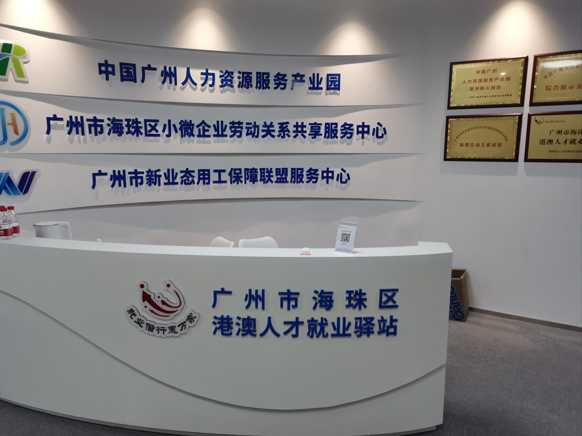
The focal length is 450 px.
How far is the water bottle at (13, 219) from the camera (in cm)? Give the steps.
Endpoints: (10, 205), (17, 236)
Actual span ≈ 18.2 cm
Apparent span = √((17 − 10)² + (236 − 205)²) = 32 px
Depth = focal length × actual span / apparent span = 450 × 18.2 / 32 = 255.9 cm
